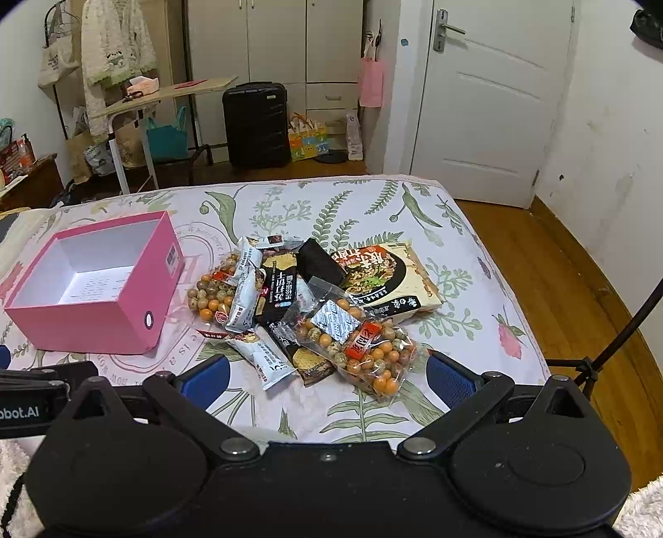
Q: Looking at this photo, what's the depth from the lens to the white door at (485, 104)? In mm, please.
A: 1202
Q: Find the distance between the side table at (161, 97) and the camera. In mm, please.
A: 898
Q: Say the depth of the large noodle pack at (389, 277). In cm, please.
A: 43
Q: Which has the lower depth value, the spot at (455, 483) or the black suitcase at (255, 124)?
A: spot at (455, 483)
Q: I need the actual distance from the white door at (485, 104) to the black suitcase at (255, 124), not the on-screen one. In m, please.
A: 1.27
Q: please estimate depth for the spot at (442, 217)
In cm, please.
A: 63
